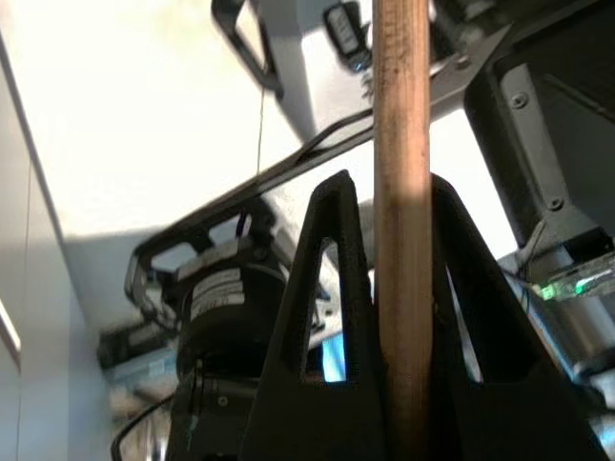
Please tell me whether point x=163, y=255 or point x=241, y=322 is farther from the camera. point x=163, y=255
Is it more than 20 centimeters from the camera to point x=593, y=168? yep
Along the viewing direction, how far away is point x=577, y=52? 35.2 centimeters
